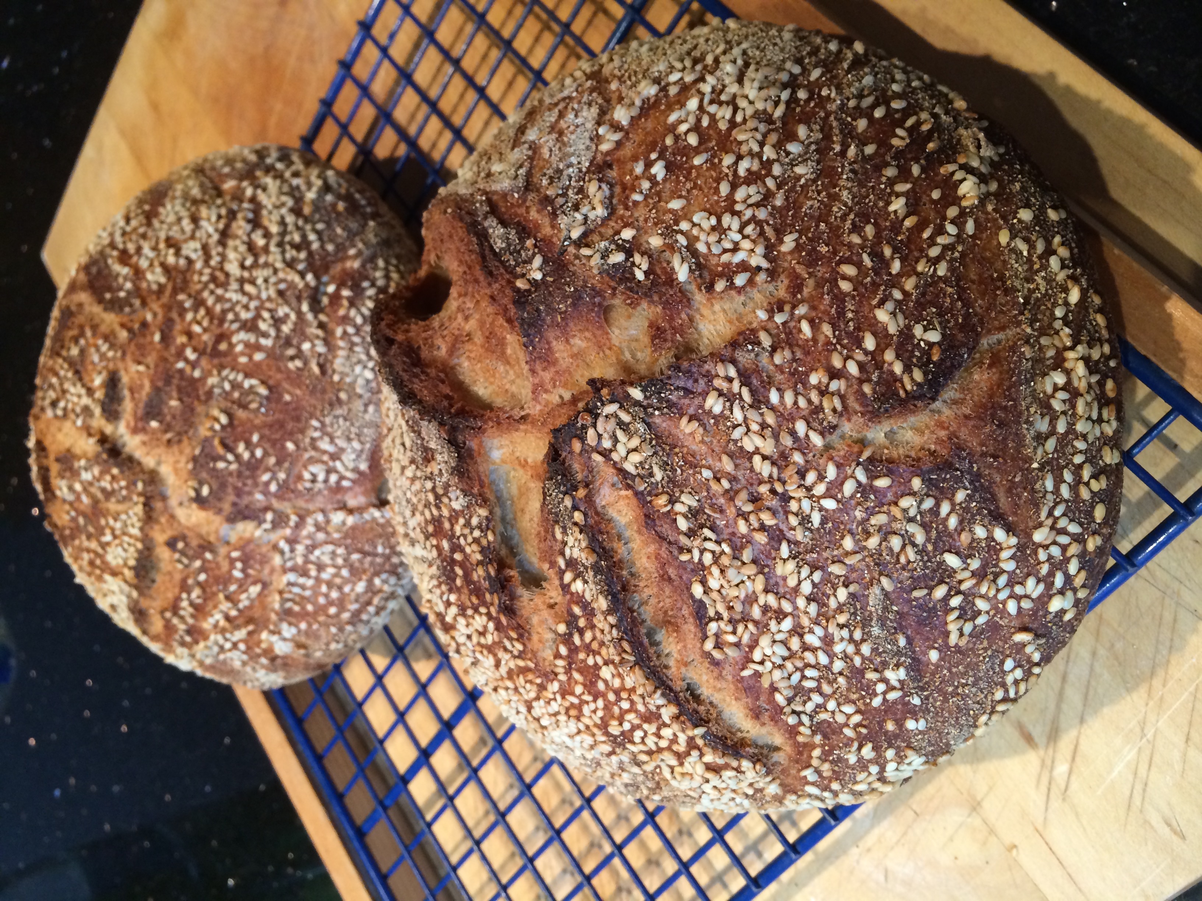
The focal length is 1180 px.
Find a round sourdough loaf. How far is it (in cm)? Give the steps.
Pixel: (752, 419)
Edge pixels: (699, 29), (801, 804)
Span in the image = √((801 − 699)² + (804 − 29)²) = 782 px
Real span ≈ 19.5 cm
Depth = focal length × real span ÷ span in the image = 1180 × 19.5 ÷ 782 = 29.4 cm
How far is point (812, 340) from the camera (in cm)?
28.0
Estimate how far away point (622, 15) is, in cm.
39.5
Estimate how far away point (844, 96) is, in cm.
28.8
